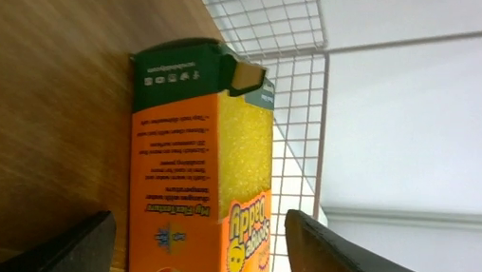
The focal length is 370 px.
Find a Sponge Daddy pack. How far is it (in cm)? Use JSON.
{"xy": [202, 124], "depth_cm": 15.4}
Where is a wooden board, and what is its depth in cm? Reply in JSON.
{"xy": [12, 38], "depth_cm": 11.2}
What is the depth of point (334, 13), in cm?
31.1
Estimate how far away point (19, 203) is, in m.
0.117
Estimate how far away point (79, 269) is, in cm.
11.0
